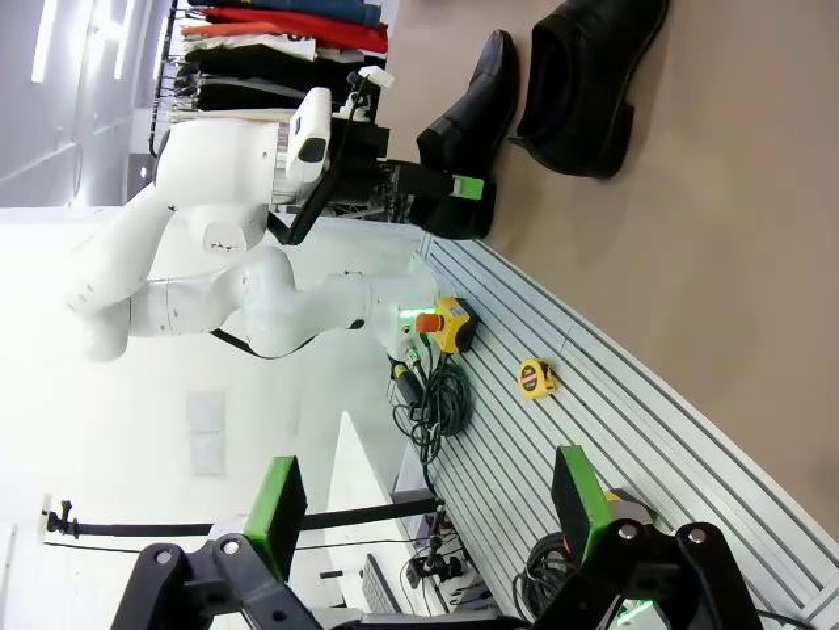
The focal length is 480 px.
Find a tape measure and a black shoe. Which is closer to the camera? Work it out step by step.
Tape measure: pixel (538, 383), depth ≈ 67.5 cm
Black shoe: pixel (593, 42), depth ≈ 31.3 cm
Compare the depths: 31.3 < 67.5
Closer: black shoe
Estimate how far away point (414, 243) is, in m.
2.196
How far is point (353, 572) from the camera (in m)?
1.260
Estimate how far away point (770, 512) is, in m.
0.351
